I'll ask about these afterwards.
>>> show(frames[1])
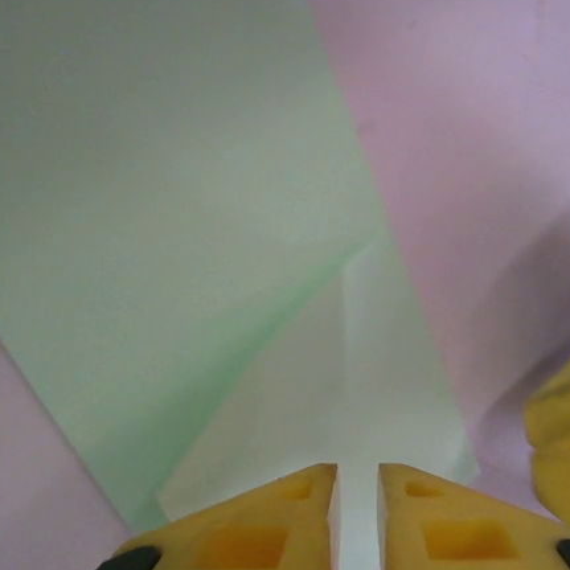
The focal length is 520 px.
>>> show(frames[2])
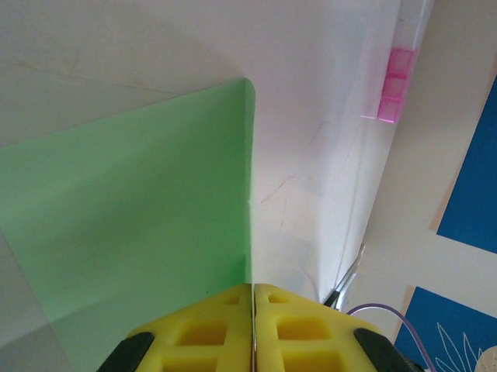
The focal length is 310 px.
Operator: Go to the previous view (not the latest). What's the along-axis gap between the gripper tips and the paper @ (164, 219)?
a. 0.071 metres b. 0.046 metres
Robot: b
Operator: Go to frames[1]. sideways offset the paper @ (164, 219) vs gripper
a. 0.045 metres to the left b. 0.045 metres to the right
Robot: a
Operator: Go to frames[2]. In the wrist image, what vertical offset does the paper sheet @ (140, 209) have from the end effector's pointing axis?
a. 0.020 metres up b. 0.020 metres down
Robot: a
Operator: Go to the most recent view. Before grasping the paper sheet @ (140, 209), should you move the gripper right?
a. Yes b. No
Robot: b
